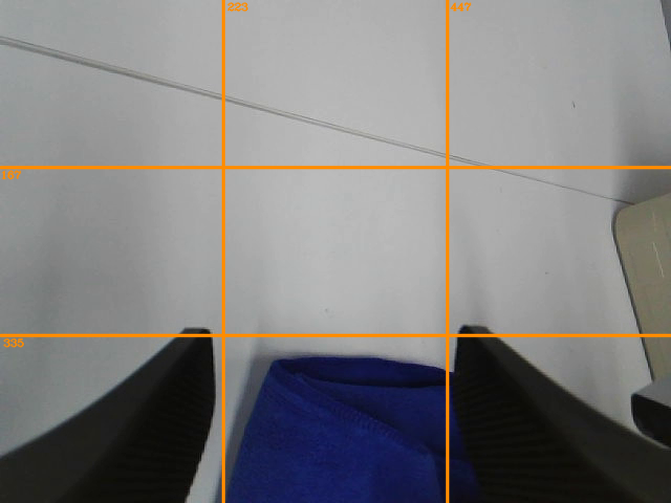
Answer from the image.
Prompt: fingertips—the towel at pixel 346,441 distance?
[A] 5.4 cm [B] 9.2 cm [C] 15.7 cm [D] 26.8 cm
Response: C

